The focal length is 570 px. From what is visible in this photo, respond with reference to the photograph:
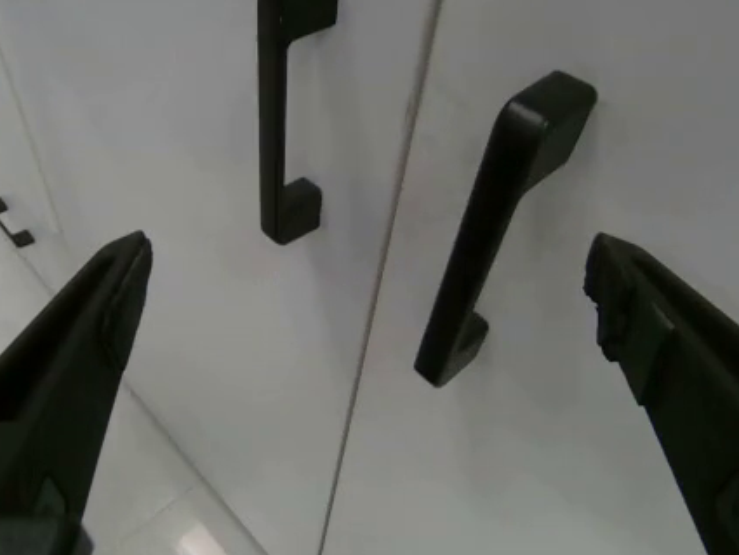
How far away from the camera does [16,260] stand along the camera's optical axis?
0.89 meters

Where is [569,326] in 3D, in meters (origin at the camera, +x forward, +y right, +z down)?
(0.150, 0.051, 0.013)

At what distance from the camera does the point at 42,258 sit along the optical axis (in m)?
0.69

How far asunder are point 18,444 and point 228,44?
0.525 feet

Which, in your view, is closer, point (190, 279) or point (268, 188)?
point (268, 188)

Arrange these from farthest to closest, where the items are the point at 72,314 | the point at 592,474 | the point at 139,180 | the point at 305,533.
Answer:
the point at 305,533 > the point at 139,180 > the point at 592,474 > the point at 72,314

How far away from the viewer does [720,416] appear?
8.4cm

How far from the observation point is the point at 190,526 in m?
0.67

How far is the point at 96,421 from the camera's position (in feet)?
0.30

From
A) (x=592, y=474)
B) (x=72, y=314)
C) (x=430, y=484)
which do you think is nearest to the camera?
(x=72, y=314)

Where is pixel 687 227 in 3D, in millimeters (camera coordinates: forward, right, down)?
(117, 63, -10)

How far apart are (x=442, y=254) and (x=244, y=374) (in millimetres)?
208

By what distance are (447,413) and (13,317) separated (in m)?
0.84

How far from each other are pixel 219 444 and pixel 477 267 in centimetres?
39.8

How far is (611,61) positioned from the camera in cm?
11.2

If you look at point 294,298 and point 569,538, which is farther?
point 294,298

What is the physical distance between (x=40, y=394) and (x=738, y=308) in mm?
127

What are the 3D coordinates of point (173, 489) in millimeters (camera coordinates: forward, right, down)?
(694, -245, 264)

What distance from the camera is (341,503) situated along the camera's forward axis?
0.32m

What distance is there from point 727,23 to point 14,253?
102.3 cm

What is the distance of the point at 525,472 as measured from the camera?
19.1cm

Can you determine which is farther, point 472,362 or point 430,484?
point 430,484

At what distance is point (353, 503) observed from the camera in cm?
31.0
